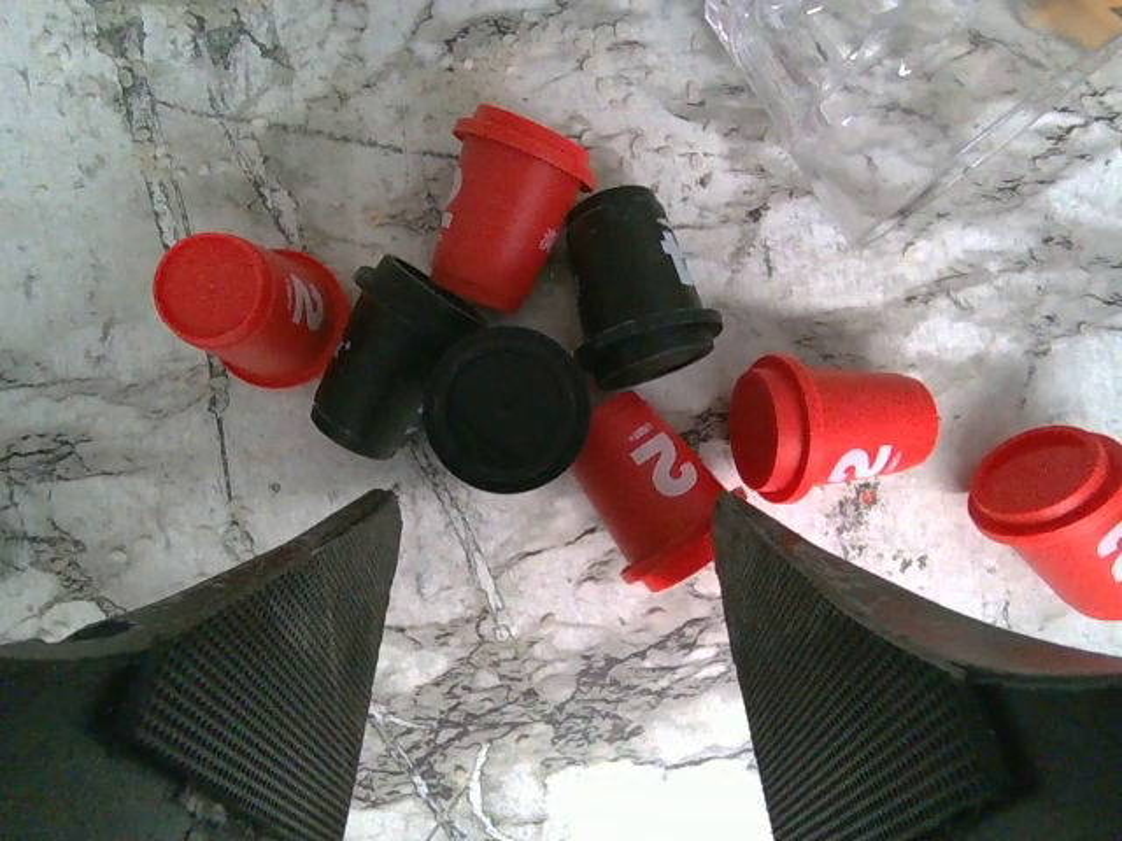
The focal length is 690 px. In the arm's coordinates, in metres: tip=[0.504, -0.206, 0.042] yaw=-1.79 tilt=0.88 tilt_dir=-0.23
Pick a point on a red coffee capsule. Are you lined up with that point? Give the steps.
Red coffee capsule: at (267, 310)
Going straight down, the gripper lands at: (532, 505)
Gap right in the picture ≈ -0.056 m
Gap up in the picture ≈ 0.042 m
Picture right, in the arm's axes = (cos(yaw), sin(yaw)) = (cos(-1.79), sin(-1.79)) = (-0.217, -0.976)
Picture up, in the arm's axes = (-sin(yaw), cos(yaw)) = (0.976, -0.217)
Move = gap right × picture right + gap up × picture up = -0.056 × (-0.217, -0.976) + 0.042 × (0.976, -0.217) = (0.053, 0.046) m
New position = tip + move = (0.504, -0.206) + (0.053, 0.046) = (0.557, -0.160) m
Distance to move = √(0.053² + 0.046²) = 0.070 m
Lined up (within 0.02 m)? 0.070 ≥ 0.02, so no
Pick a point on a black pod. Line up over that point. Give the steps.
Black pod: at (649, 328)
Going straight down, the gripper lands at: (532, 505)
Gap right in the picture ≈ 0.026 m
Gap up in the picture ≈ 0.039 m
Picture right, in the arm's axes = (cos(yaw), sin(yaw)) = (cos(-1.79), sin(-1.79)) = (-0.217, -0.976)
Picture up, in the arm's axes = (-sin(yaw), cos(yaw)) = (0.976, -0.217)
Move = gap right × picture right + gap up × picture up = 0.026 × (-0.217, -0.976) + 0.039 × (0.976, -0.217) = (0.032, -0.034) m
New position = tip + move = (0.504, -0.206) + (0.032, -0.034) = (0.536, -0.240) m
Distance to move = √(0.032² + (-0.034)²) = 0.047 m
Lined up before the move (within 0.02 m)? 0.047 ≥ 0.02, so no
